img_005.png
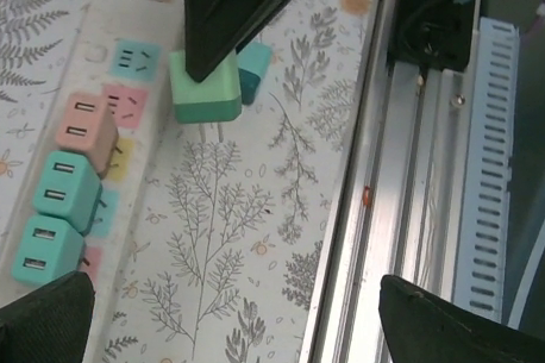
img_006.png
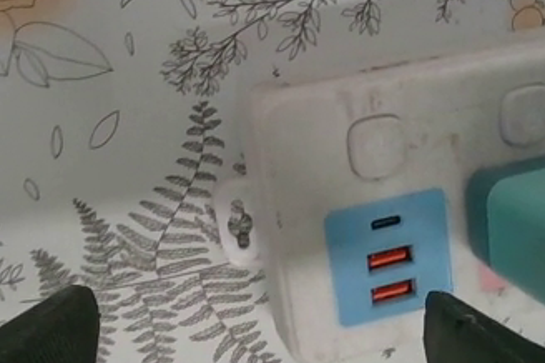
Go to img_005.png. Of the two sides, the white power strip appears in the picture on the left.
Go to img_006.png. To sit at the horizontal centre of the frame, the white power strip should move left.
